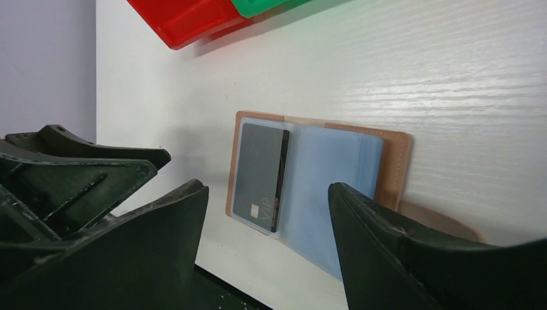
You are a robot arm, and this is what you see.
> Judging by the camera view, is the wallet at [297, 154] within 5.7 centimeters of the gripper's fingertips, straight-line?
no
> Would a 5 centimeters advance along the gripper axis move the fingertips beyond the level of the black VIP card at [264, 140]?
no
